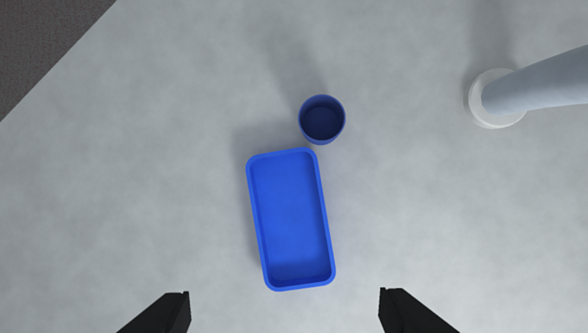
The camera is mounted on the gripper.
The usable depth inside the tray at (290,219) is 1 in.
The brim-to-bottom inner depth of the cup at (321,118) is 3 in.
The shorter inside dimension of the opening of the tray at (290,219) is 4 in.
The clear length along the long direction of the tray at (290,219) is 8 in.
